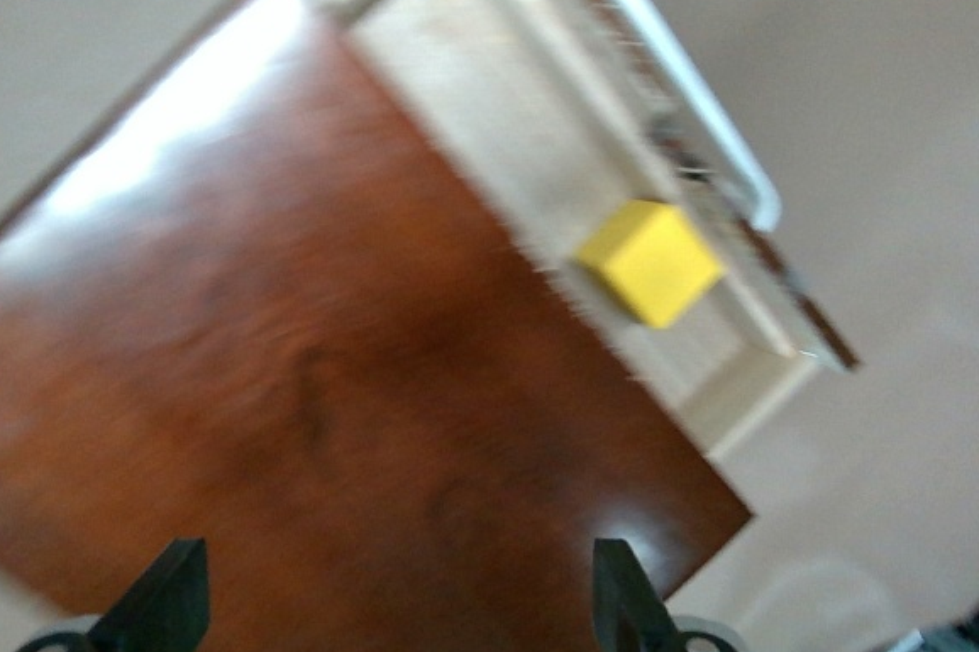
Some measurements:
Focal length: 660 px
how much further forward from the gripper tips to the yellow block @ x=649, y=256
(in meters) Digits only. 0.194
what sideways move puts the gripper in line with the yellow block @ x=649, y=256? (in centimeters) 12.1 to the right
